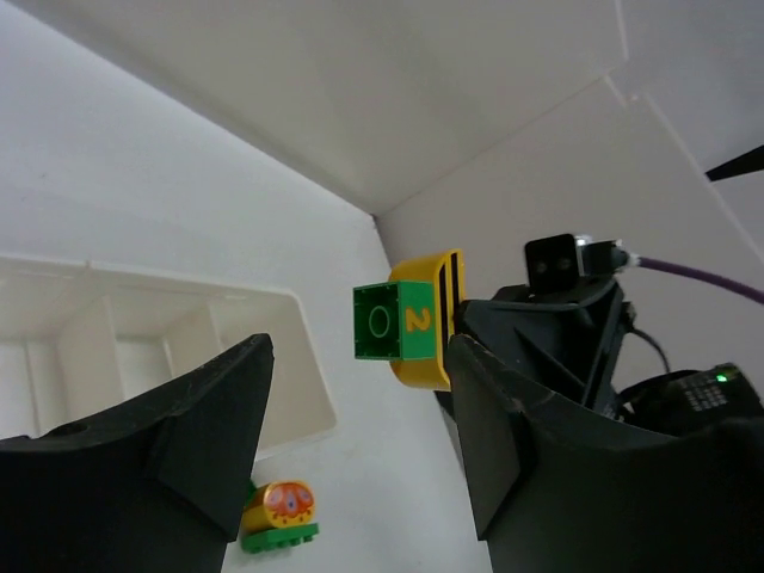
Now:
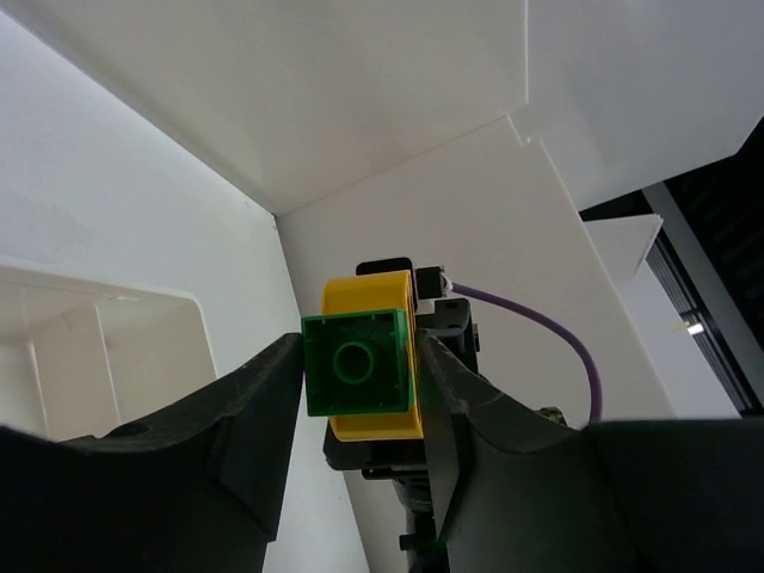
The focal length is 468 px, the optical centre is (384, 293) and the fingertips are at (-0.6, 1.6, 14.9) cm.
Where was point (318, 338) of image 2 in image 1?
[362, 303]
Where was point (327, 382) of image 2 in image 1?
[365, 335]
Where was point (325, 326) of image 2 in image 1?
[364, 294]
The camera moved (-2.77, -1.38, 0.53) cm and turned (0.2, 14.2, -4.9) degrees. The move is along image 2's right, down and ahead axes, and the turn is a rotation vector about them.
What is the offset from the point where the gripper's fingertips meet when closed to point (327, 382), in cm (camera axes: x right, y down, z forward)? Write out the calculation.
Match in image 1: (365, 335)
Lens distortion: small
Without the rotation = (365, 335) rotated by (-0.2, -14.2, 4.9) degrees = (241, 332)
Disparity in x = 241 − 327 = -86 px
Pixels from centre = 241 − 384 = -143 px
Depth = (focal length × move right − pixels from centre × move ahead) ÷ disparity = (468 × (-2.77) − (-143) × 0.53) ÷ (-86) = (-1296.36 − (-75.79)) ÷ (-86) = -1220.57 ÷ (-86) = 14.2 cm
Right of the camera = (x − centre x) × depth ÷ focal length = (327 − 384) × 14.2 ÷ 468 = -1.7 cm
Down from the camera = (y − centre y) × depth ÷ focal length = (382 − 293) × 14.2 ÷ 468 = 2.7 cm
Offset = (right, down, depth) − fingertips = (-1.7, 2.7, 14.2) − (-0.6, 1.6, 14.9) = (-1.1, 1.1, -0.7) cm
Is that point where the fingertips would close? yes
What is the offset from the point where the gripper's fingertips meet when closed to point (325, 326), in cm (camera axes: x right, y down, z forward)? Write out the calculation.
Match in image 1: (364, 294)
Lens distortion: small
Without the rotation = (364, 294) rotated by (-0.2, -14.2, 4.9) degrees = (244, 289)
Disparity in x = 244 − 325 = -81 px
Pixels from centre = 244 − 384 = -140 px
Depth = (focal length × move right − pixels from centre × move ahead) ÷ disparity = (468 × (-2.77) − (-140) × 0.53) ÷ (-81) = (-1296.36 − (-74.2)) ÷ (-81) = -1222.16 ÷ (-81) = 15.1 cm
Right of the camera = (x − centre x) × depth ÷ focal length = (325 − 384) × 15.1 ÷ 468 = -1.9 cm
Down from the camera = (y − centre y) × depth ÷ focal length = (326 − 293) × 15.1 ÷ 468 = 1.1 cm
Offset = (right, down, depth) − fingertips = (-1.9, 1.1, 15.1) − (-0.6, 1.6, 14.9) = (-1.3, -0.5, 0.2) cm
Is that point where the fingertips would close? maybe
